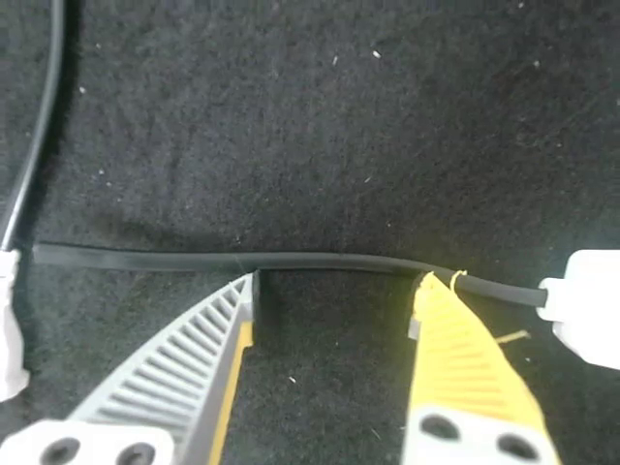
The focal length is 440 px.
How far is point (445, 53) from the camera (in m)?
0.113
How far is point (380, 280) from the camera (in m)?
0.124
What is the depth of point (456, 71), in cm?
11.4
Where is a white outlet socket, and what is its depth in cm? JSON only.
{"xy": [591, 305], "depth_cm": 11.2}
